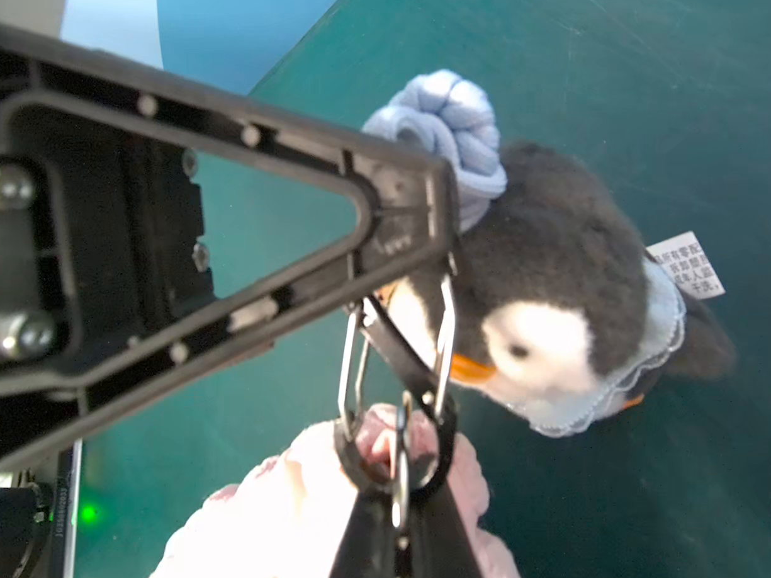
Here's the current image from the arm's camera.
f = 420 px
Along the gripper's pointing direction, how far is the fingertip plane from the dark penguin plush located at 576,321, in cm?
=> 1.7
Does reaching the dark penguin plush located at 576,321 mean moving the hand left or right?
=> right
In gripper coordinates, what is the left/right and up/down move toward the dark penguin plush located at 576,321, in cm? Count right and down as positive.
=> 4.3, -3.2
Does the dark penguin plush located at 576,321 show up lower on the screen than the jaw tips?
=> no
